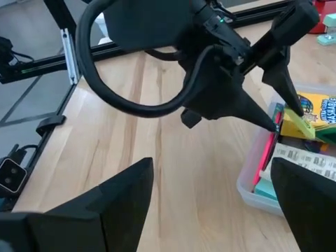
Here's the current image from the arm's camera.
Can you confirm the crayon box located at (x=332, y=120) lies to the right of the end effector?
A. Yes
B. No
A
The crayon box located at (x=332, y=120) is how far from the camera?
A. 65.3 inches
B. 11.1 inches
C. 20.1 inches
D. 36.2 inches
B
